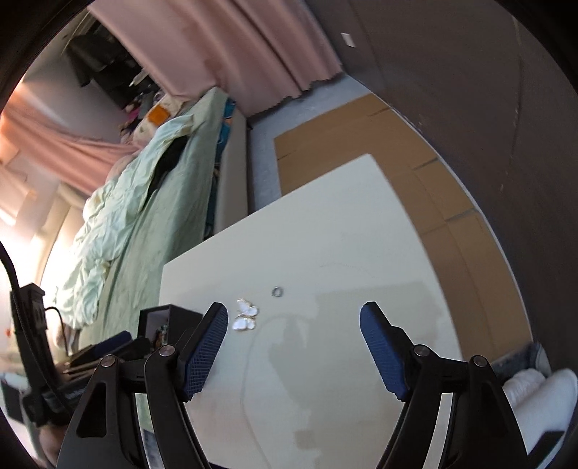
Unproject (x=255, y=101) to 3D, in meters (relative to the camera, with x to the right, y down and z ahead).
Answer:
(-0.259, -1.030, 1.302)

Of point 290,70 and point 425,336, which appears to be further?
point 290,70

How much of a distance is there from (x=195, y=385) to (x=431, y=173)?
850 millimetres

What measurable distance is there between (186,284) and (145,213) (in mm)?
458

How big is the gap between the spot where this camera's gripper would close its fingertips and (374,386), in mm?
111

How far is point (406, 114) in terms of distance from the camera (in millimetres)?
754

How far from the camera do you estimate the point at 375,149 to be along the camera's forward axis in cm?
82.1

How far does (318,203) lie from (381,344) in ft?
0.689

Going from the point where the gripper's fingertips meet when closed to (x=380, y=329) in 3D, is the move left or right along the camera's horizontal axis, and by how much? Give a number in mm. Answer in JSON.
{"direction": "right", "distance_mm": 38}

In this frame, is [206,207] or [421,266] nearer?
[421,266]

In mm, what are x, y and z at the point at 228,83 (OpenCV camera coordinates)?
(-432, -1115, 1152)

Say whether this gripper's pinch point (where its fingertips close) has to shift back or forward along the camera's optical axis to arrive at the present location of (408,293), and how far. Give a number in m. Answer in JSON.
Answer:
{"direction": "forward", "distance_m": 0.045}

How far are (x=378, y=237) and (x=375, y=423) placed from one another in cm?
17.8

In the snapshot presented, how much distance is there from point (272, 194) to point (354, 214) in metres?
0.826

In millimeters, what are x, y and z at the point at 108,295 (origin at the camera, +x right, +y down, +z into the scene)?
(-627, 160, 556)

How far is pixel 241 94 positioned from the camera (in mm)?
1218

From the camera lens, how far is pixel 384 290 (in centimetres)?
18.9

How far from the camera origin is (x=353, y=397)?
16.0 cm

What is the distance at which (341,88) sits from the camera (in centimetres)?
117.4

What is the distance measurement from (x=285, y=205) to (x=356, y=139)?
0.805 m

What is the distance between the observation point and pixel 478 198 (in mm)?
502

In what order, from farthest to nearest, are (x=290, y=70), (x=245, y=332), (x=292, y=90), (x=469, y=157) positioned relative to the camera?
(x=292, y=90) > (x=290, y=70) > (x=469, y=157) > (x=245, y=332)

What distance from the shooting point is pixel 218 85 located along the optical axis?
45.14 inches

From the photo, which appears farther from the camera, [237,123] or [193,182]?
[237,123]

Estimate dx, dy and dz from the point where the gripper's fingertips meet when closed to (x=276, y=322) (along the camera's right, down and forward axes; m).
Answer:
(-0.018, 0.044, 0.105)

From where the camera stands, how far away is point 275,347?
0.222 metres

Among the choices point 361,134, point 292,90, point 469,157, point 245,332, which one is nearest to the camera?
point 245,332
